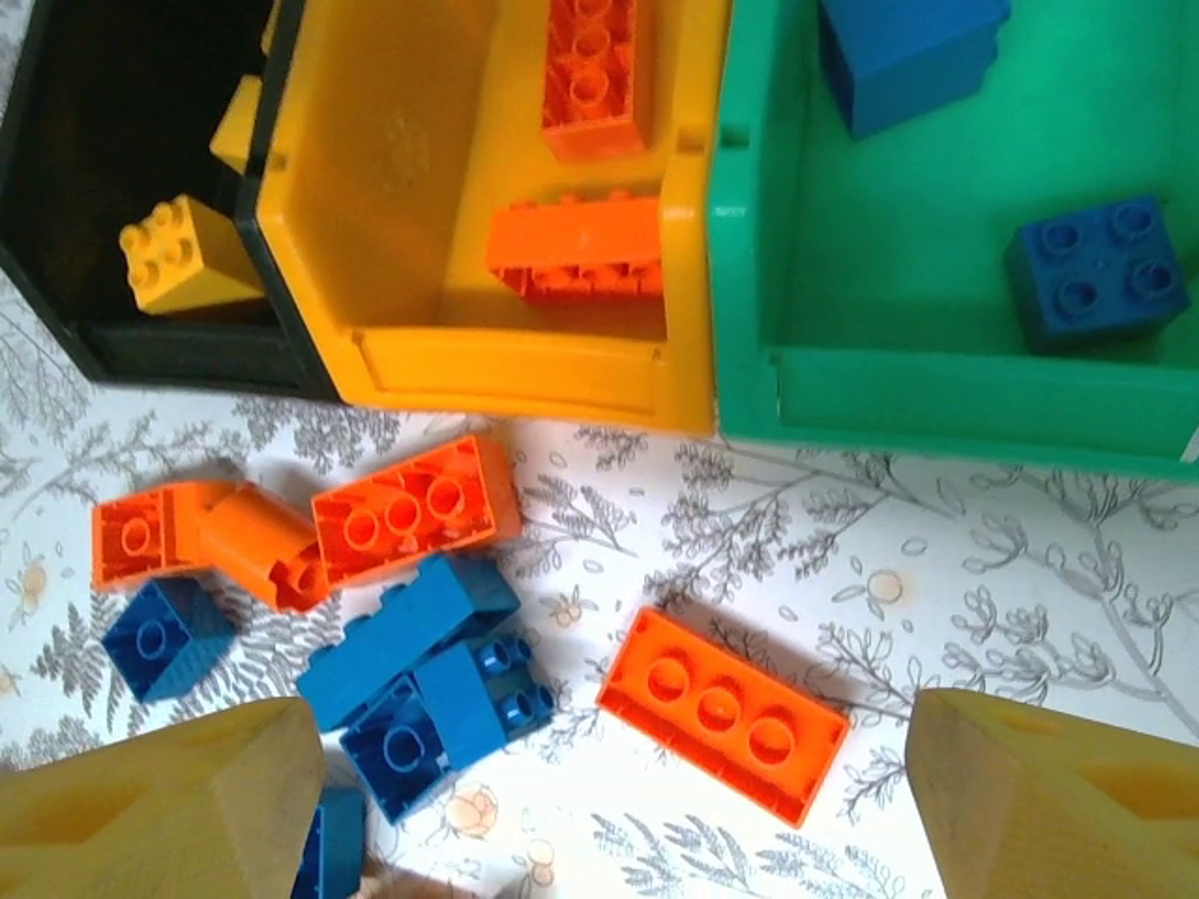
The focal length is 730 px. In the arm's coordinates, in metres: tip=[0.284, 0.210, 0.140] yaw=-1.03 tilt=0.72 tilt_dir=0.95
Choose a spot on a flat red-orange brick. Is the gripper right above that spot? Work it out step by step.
Flat red-orange brick: at (724, 712)
Spot straight below the gripper: (751, 661)
Offset right in the image ≈ -0.009 m
Offset up in the image ≈ -0.013 m
Image right, in the arm's axes = (cos(yaw), sin(yaw)) = (cos(-1.03), sin(-1.03)) = (0.515, -0.857)
Image up, in the arm's axes = (-sin(yaw), cos(yaw)) = (0.857, 0.515)
Move = offset right * image right + offset up * image up = -0.009 * (0.515, -0.857) + (-0.013) * (0.857, 0.515) = (-0.016, 0.001) m
New position = tip + move = (0.284, 0.210) + (-0.016, 0.001) = (0.268, 0.211) m
Length of the move = sqrt((-0.016)^2 + 0.001^2) = 0.016 m
Lined up (within 0.02 m)? 0.016 < 0.02, so yes
